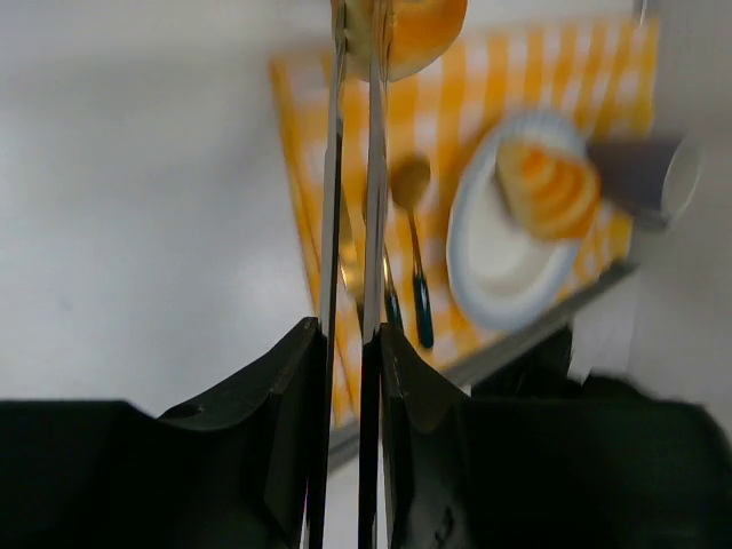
closer: the point at x=693, y=233 or the point at x=423, y=156 = the point at x=423, y=156
which farther the point at x=279, y=193 or the point at x=570, y=29 = the point at x=570, y=29
depth reading for the point at x=660, y=255 = 0.656 meters
the point at x=423, y=156 / the point at x=635, y=195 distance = 0.248 meters
the point at x=281, y=21 camera range = 0.272 meters
camera-to-point at x=635, y=195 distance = 0.453 meters
the point at x=570, y=29 ↔ the point at x=279, y=193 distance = 0.319 meters
